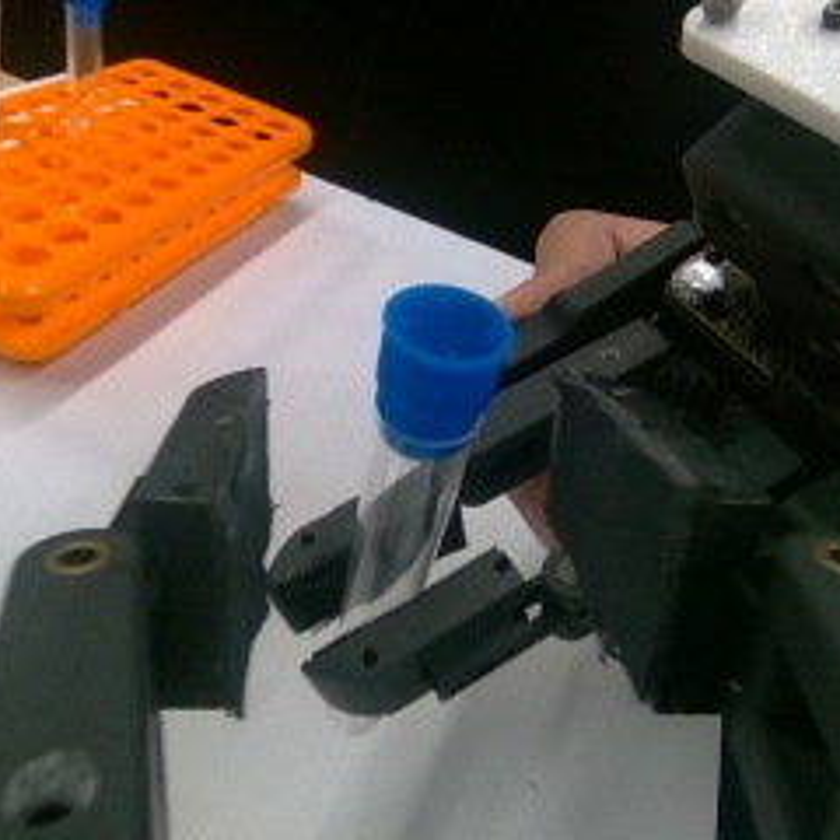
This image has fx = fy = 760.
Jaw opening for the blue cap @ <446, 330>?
0.015m

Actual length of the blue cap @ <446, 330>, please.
0.024m

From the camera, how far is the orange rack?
0.301m

